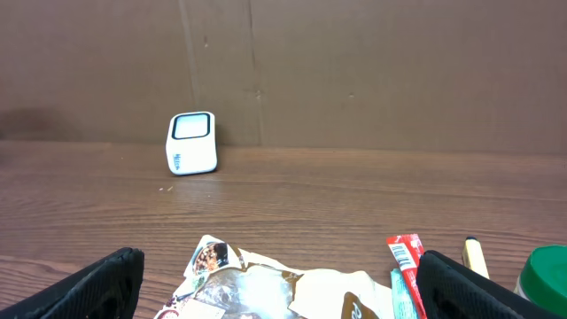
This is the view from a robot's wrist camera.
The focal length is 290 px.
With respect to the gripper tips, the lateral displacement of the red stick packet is 12.7 cm right.
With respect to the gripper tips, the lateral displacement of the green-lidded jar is 18.2 cm right.
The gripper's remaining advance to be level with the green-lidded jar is 7.5 cm.
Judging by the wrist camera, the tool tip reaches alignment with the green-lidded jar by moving down.
